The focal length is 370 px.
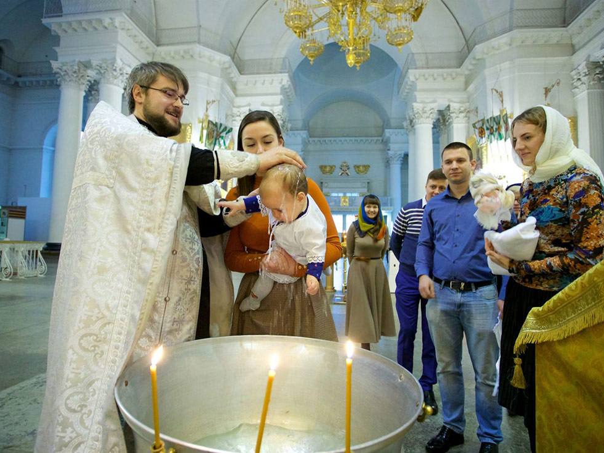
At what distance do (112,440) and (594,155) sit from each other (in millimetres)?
10895

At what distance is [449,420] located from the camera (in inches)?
78.4

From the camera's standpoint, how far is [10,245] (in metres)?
8.07

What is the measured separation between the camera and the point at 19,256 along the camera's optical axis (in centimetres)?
833

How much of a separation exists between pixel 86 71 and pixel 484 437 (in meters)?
11.6

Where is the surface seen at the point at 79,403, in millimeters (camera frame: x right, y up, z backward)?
(-652, -519, -1093)

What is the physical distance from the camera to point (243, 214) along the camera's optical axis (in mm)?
1488

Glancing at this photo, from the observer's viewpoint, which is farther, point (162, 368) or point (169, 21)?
point (169, 21)

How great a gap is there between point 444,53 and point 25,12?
56.8 feet

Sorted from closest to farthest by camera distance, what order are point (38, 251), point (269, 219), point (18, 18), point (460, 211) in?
point (269, 219) → point (460, 211) → point (38, 251) → point (18, 18)

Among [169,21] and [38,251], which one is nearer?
[38,251]

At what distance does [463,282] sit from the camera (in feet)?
6.56

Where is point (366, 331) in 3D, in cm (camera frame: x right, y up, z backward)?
(66, -107, -374)

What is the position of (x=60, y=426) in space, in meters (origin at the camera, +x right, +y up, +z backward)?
(-0.69, -0.58, -1.07)

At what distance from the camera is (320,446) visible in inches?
39.5

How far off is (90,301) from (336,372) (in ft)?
2.56

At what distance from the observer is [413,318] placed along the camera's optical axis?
288cm

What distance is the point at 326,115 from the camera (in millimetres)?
23768

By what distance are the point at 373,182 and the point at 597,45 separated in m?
14.9

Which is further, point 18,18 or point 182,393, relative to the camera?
point 18,18

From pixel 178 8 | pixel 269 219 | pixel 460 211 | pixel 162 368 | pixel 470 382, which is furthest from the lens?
pixel 178 8

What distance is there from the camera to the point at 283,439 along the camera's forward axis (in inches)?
41.4

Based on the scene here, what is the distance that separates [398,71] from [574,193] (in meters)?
20.5
